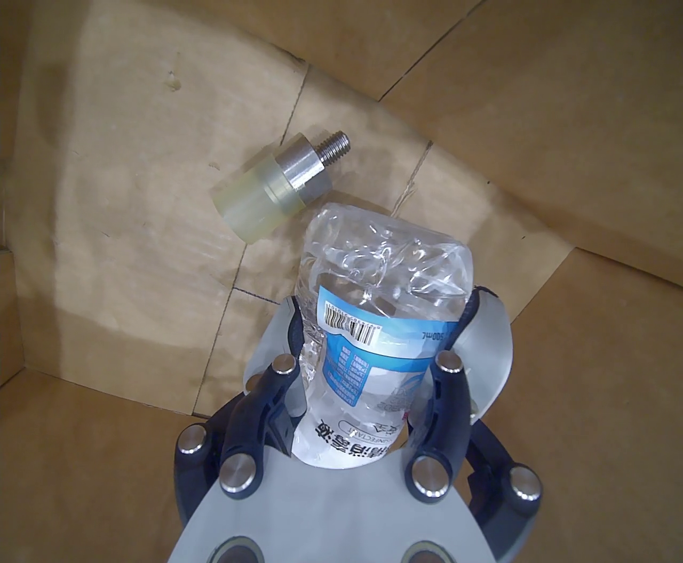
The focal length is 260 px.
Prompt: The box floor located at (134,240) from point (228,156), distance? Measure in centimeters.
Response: Roughly 6.6 cm in a straight line.

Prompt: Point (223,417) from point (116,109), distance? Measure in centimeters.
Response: Roughly 13.1 cm in a straight line.

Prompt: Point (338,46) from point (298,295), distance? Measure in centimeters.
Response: Roughly 9.1 cm in a straight line.

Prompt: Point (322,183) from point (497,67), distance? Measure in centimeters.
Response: Roughly 7.2 cm in a straight line.

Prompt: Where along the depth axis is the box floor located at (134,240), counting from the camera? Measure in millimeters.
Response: I'd estimate 129 mm.

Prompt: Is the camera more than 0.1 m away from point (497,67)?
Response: no

